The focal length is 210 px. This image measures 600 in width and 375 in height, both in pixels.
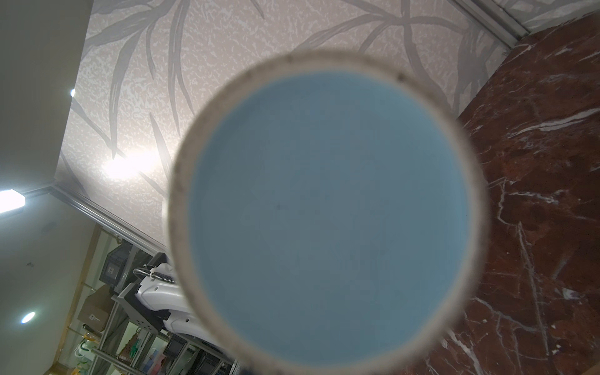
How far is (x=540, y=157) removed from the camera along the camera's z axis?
292 millimetres

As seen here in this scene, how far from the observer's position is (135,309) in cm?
34.7

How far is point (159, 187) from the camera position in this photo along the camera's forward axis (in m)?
0.698

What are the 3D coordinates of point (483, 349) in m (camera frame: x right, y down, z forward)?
(0.216, 0.169, 0.236)

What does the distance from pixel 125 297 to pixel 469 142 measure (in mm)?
654

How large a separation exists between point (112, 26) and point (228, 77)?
335mm

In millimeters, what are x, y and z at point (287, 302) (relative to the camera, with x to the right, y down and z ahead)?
(-2, 41, 81)

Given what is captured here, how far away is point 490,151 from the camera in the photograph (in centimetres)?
36.9

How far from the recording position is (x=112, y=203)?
2.392 feet

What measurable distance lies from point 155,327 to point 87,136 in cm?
63.3

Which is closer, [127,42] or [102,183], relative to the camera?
[127,42]

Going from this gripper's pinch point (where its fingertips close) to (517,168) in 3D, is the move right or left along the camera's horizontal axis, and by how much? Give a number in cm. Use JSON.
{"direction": "right", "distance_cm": 33.4}

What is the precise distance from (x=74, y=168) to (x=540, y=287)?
1111mm

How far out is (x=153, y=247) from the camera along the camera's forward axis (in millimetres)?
742

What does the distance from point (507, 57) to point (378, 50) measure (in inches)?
10.56

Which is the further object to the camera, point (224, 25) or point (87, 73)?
point (87, 73)

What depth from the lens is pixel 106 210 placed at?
29.02 inches

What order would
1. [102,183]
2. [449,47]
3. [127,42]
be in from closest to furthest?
1. [449,47]
2. [127,42]
3. [102,183]

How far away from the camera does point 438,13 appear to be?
1.645 feet

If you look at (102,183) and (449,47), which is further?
(102,183)

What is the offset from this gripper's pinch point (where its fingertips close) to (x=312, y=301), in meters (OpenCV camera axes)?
(0.009, -0.010, -0.013)

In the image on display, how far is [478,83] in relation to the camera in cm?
53.1

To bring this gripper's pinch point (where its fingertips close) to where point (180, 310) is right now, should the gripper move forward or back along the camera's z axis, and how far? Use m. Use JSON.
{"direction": "forward", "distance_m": 0.251}

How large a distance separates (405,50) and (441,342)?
1.907 feet

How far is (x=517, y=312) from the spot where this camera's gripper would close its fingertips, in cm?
28.9

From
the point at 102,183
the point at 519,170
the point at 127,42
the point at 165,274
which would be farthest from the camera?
the point at 102,183

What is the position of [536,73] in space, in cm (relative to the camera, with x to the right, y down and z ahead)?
(42.9, -19.0, 37.1)
